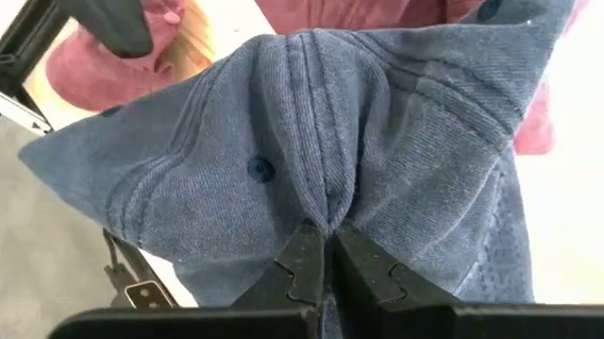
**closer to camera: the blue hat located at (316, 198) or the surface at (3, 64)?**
Looks like the blue hat located at (316, 198).

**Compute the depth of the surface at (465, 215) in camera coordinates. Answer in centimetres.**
Roughly 11 cm from the viewpoint.

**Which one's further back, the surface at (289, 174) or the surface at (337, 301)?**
Probably the surface at (289, 174).

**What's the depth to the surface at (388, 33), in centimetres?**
Roughly 13 cm from the viewpoint.

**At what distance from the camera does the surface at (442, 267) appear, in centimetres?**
11 cm or so.

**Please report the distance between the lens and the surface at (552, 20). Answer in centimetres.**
Its depth is about 11 cm.

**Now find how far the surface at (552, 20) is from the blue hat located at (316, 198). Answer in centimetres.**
Looks like 9 cm.

